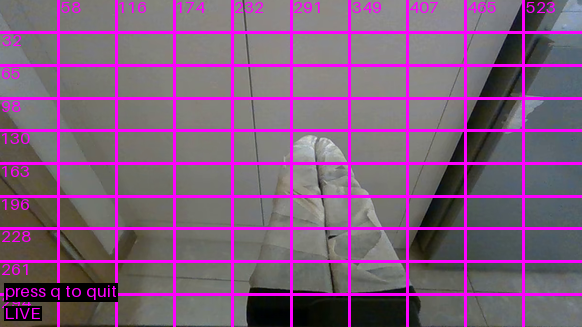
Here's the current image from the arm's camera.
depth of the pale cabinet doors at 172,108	85.3 centimeters
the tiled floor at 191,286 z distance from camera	113.0 centimeters
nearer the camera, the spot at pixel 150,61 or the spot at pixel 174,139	the spot at pixel 150,61
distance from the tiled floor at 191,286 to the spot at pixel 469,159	101.2 centimeters
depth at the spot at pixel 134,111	86.7 centimeters
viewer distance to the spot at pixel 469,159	87.5 centimeters
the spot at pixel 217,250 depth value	123.2 centimeters
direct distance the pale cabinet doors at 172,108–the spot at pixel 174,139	11.0 centimeters
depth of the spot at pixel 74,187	95.4 centimeters
